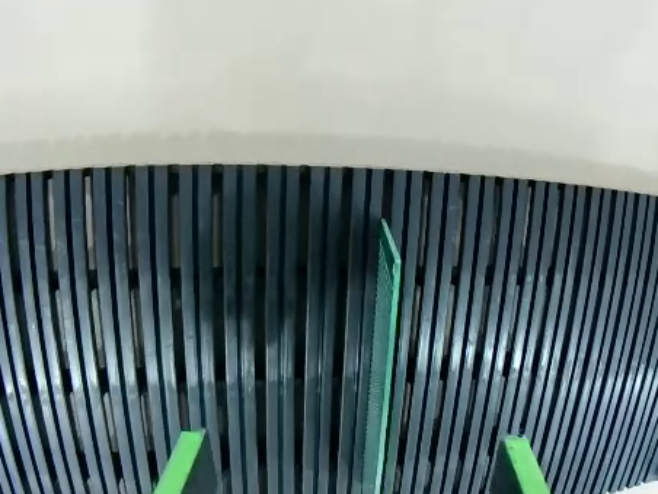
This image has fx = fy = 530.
more remote of the point at x=610, y=295 and the point at x=111, y=468 = the point at x=610, y=295
depth of the point at x=479, y=284 = 8.4 in
camera range to the point at x=15, y=147 = 7.3 in
the point at x=633, y=56 camera depth = 9.0 in
est. distance the point at x=6, y=149 to the point at x=479, y=284 = 8.2 in
